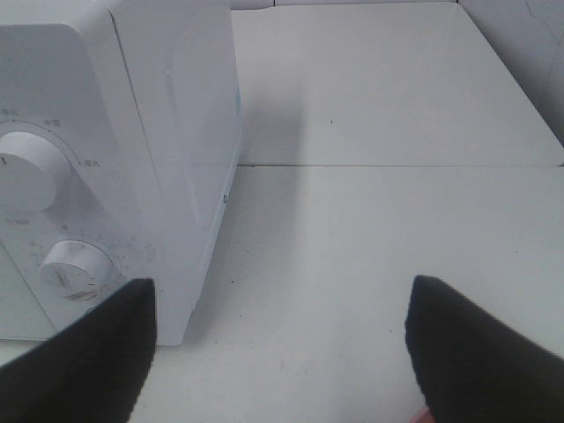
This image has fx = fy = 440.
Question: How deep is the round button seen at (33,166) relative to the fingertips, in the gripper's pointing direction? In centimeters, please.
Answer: About 10.0cm.

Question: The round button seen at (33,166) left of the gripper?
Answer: Yes

